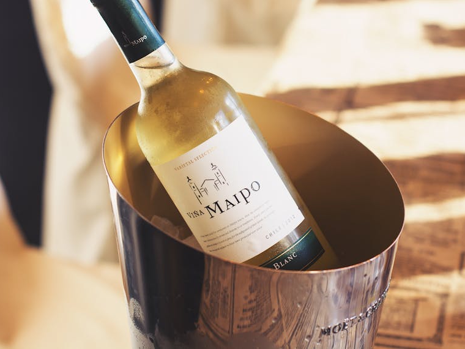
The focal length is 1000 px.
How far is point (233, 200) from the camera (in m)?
0.675
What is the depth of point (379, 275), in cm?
65.7
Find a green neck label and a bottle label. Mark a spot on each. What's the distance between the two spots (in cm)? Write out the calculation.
Green neck label: pixel (130, 25), depth ≈ 67.7 cm
Bottle label: pixel (230, 194), depth ≈ 67.4 cm
Difference across the image ≈ 13.4 cm
Depth difference = 67.7 - 67.4 = 0.3 cm
Total distance = √(difference across the image² + depth difference²) = √(13.4² + 0.3²) = 13.4 cm
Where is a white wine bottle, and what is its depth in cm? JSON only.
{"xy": [210, 150], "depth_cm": 66.9}
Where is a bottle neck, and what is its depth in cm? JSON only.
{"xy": [131, 29], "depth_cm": 67.9}
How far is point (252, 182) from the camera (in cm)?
68.0
